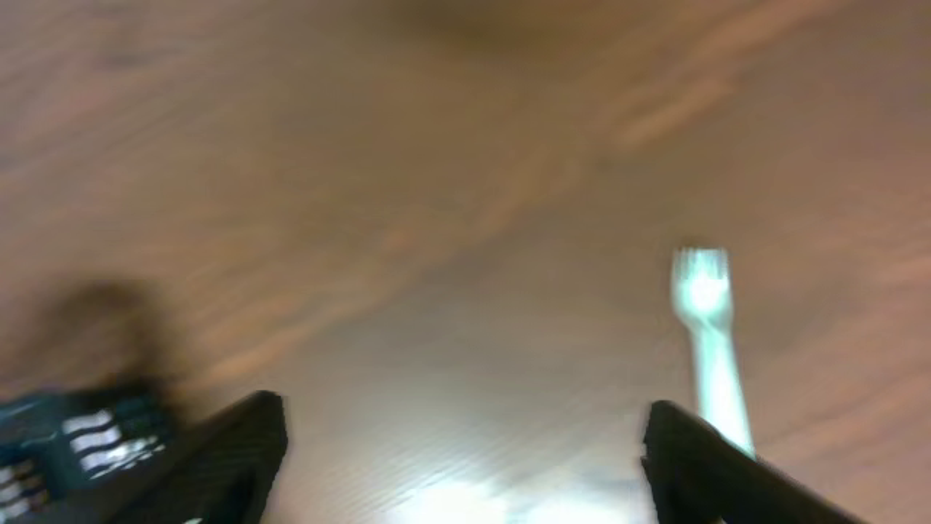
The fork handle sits 0.304 meters from the gripper's fingertips.
